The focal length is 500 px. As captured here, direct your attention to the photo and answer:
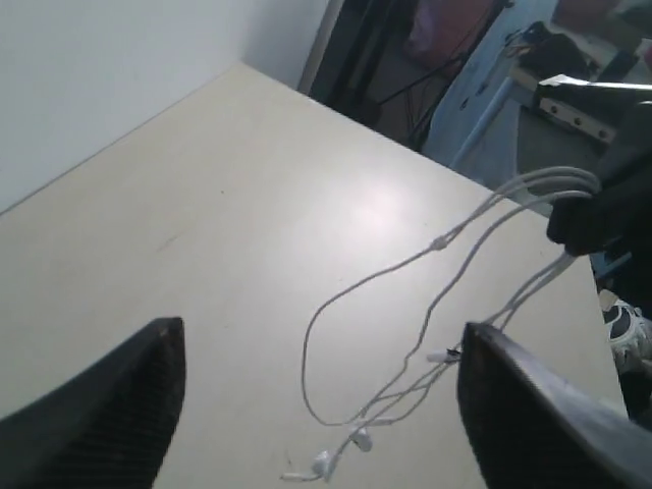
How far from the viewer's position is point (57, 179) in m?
0.556

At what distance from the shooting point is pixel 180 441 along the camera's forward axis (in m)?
0.393

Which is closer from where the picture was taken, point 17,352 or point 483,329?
point 483,329

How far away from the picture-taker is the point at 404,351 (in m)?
0.548

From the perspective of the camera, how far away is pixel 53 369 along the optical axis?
40.1 centimetres

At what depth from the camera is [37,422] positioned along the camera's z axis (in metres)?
0.073

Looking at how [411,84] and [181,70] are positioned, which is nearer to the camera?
[181,70]

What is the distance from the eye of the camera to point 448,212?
0.816 meters

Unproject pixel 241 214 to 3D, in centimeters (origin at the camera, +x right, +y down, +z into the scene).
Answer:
(-10.3, -0.9, 62.5)

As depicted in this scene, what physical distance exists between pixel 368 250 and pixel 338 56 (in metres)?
2.288

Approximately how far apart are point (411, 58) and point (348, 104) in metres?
0.844

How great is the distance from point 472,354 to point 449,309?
54.1 cm

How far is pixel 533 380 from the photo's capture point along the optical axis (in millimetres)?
90

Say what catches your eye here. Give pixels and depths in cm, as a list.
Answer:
- table [379, 202]: 76.1 cm

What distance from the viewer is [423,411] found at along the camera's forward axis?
1.634 ft

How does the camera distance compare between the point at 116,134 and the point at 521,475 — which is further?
the point at 116,134

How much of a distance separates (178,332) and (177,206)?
50.4 centimetres

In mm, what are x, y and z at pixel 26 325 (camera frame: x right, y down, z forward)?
(-247, 86, 421)
